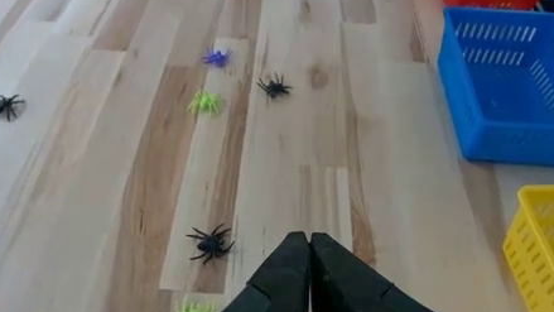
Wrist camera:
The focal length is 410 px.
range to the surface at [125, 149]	34.4 cm.
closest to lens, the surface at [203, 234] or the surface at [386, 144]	The surface at [203, 234].
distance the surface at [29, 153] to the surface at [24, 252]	9.4 cm.
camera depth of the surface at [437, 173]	33.8 cm.
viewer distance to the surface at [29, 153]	33.9 cm.
